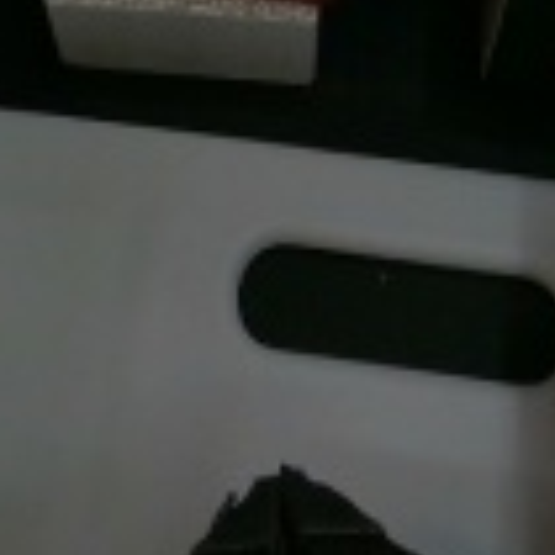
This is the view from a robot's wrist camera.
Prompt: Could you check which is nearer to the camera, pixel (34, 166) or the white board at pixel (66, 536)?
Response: That's the white board at pixel (66, 536).

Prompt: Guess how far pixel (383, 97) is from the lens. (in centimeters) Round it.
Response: Around 24 centimeters.

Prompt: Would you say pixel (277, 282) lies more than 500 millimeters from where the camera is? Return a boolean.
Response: False

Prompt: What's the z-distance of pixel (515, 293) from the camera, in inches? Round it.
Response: It's about 8 inches away.

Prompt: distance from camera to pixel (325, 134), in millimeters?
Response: I'd say 233 millimeters.

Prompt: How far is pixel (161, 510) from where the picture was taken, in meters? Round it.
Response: Depth: 0.19 meters.

